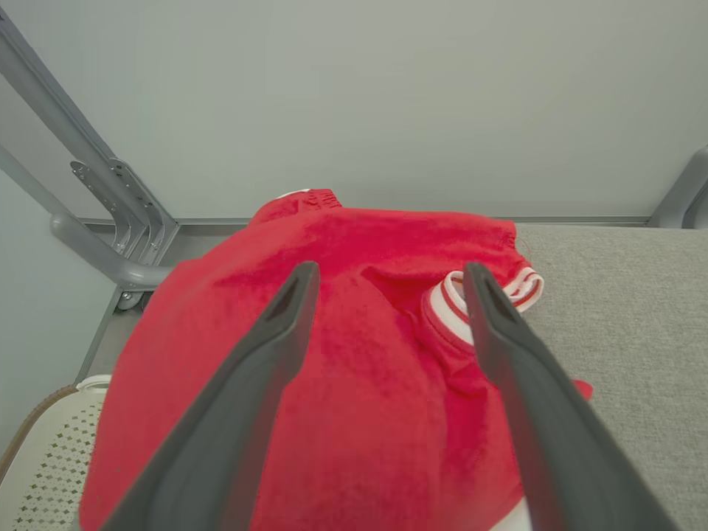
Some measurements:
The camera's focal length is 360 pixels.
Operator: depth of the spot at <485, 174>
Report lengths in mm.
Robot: The camera is 530 millimetres from the spot at <485, 174>.
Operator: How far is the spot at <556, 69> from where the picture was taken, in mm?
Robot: Its depth is about 395 millimetres.
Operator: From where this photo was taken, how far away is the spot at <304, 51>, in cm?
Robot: About 40.9 centimetres from the camera.
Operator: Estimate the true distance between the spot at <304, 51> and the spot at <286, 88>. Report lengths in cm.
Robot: The distance is about 5.5 centimetres.
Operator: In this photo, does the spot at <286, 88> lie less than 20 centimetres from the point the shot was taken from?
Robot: no
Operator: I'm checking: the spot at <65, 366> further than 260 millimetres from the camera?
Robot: yes
